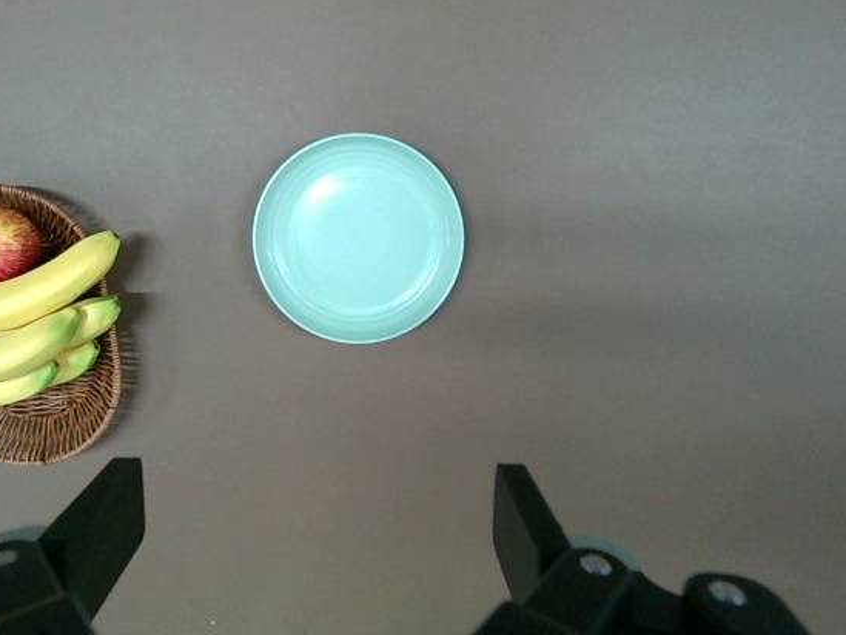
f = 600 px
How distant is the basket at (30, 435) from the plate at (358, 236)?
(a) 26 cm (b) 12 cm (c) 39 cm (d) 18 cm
c
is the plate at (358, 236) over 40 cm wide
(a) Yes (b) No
b
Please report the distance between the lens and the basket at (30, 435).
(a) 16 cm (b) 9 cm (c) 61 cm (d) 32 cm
c
